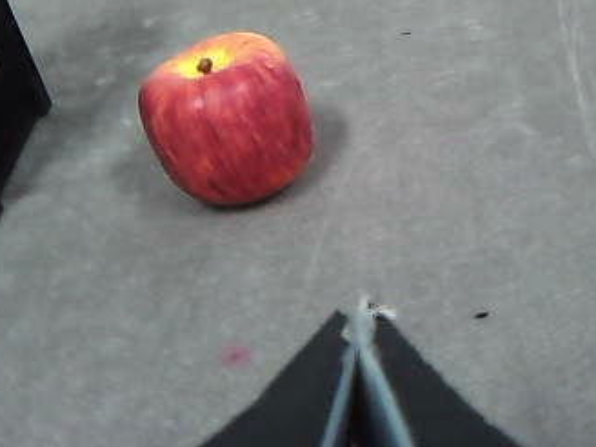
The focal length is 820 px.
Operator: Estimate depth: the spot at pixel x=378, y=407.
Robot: Its depth is about 0.103 m.
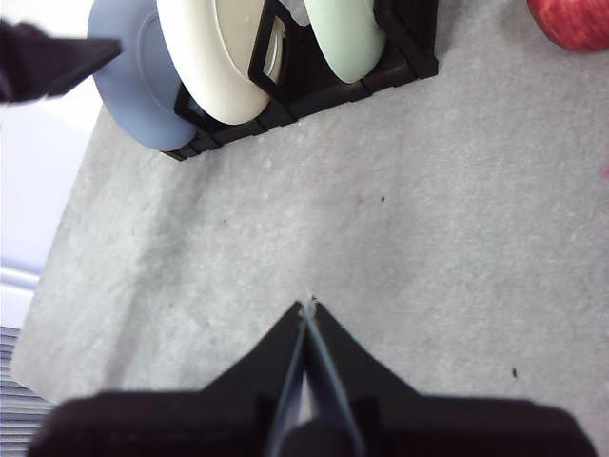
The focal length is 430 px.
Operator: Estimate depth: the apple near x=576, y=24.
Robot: Its depth is about 0.259 m.
